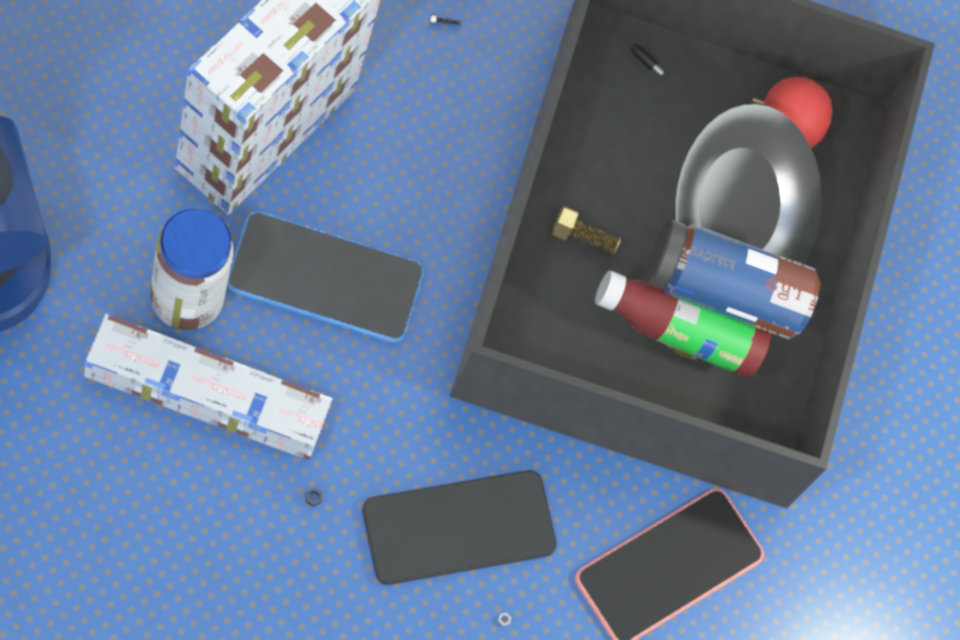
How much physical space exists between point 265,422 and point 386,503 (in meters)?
0.12

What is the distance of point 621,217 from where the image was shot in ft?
7.67

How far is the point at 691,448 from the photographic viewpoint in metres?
2.21

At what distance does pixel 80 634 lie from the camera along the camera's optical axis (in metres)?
2.15

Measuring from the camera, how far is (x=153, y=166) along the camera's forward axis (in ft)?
7.51

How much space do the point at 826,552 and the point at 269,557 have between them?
0.47m

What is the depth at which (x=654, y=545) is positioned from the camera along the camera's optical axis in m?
2.24

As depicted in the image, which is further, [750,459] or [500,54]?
[500,54]

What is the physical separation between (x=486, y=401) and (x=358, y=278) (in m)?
0.15

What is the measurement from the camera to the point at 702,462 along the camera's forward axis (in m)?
2.23

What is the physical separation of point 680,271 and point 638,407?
116mm

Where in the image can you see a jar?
(733, 279)

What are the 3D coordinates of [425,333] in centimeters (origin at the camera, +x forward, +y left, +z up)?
(227.7, 4.6, -1.1)

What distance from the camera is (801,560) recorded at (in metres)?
2.26

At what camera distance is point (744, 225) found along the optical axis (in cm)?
229.4

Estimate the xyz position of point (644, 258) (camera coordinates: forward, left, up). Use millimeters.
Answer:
(2328, -142, 53)

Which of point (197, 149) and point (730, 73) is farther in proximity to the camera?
point (730, 73)
